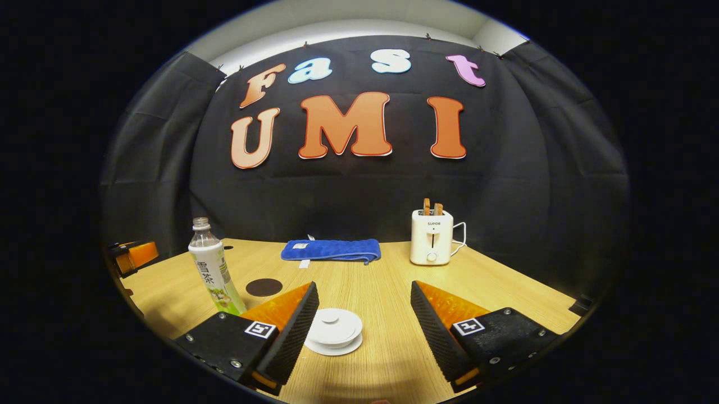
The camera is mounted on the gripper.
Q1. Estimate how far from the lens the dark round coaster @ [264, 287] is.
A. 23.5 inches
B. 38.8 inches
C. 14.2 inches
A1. C

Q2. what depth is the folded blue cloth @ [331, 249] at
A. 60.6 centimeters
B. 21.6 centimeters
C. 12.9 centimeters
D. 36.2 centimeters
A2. A

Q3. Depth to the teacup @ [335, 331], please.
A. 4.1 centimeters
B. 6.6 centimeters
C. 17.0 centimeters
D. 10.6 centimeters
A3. C

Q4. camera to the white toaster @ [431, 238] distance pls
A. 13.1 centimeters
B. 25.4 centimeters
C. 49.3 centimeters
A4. C

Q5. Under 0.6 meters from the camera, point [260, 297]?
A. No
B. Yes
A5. B

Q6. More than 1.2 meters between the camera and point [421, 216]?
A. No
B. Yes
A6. A

